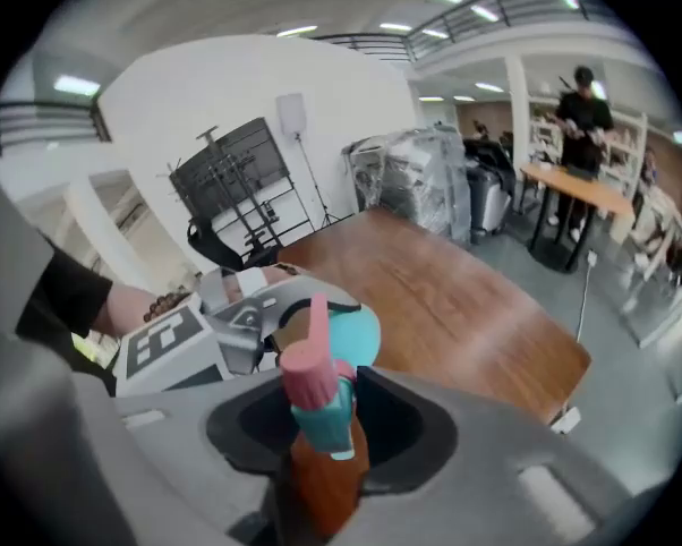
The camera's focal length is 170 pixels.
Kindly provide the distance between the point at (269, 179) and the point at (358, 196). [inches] 39.1 inches
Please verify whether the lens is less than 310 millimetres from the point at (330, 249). nope
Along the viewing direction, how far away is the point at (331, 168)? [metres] 1.867 metres
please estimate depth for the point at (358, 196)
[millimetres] 1853 millimetres
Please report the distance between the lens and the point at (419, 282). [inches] 16.5 inches
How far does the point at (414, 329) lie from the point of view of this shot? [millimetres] 335 millimetres
